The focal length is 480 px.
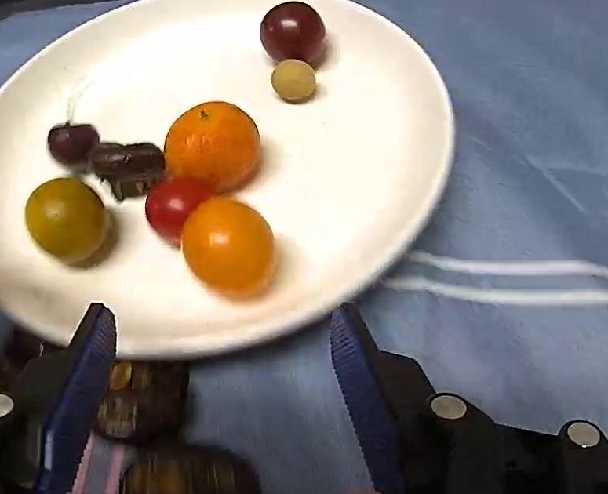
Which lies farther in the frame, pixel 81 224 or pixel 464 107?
pixel 464 107

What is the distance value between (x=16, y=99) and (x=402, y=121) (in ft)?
0.74

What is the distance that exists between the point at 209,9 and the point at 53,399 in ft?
0.93

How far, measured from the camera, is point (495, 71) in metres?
0.27

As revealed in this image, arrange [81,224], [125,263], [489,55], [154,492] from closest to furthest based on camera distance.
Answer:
[154,492], [81,224], [125,263], [489,55]

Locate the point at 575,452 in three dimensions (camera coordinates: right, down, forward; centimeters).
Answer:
(4.9, 3.7, 7.0)

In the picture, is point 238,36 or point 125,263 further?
point 238,36

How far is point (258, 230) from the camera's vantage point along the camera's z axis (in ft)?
0.56

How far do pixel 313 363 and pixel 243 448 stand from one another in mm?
41

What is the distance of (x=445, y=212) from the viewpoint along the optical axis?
216 mm

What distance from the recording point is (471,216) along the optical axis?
0.703ft

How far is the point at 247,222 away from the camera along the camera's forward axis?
17.0 centimetres

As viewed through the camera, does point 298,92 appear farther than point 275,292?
Yes

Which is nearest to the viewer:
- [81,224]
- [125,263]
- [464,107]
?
[81,224]

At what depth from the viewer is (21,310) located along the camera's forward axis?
160 millimetres

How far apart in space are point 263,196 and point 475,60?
169 millimetres

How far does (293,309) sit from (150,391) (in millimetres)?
58

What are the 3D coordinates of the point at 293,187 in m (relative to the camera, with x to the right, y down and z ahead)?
(-0.005, -0.028, 0.225)

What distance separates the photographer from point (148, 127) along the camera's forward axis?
254mm

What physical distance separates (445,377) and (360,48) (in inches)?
7.28

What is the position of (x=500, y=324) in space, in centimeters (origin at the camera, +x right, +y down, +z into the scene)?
(8.1, 3.3, 18.5)

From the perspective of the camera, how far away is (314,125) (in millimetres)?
246

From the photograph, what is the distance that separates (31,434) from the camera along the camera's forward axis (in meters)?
0.07
